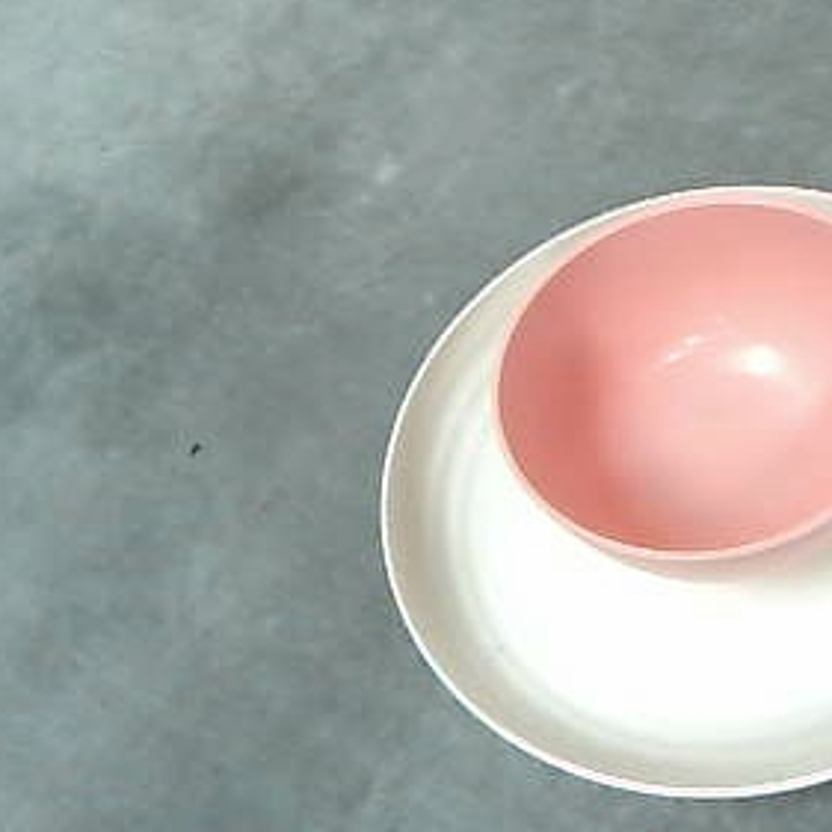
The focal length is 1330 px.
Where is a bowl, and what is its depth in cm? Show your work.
Position in the image: (712, 377)
Endpoints: (712, 199), (712, 558)
Span in the image = 558 - 199 = 359 px
Actual span ≈ 10.8 cm
Depth = focal length × actual span / span in the image = 1330 × 10.8 / 359 = 40.0 cm
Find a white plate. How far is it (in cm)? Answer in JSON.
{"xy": [720, 679], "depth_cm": 38.4}
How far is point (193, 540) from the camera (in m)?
0.480
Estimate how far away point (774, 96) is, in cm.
48.6
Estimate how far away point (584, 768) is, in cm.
37.3
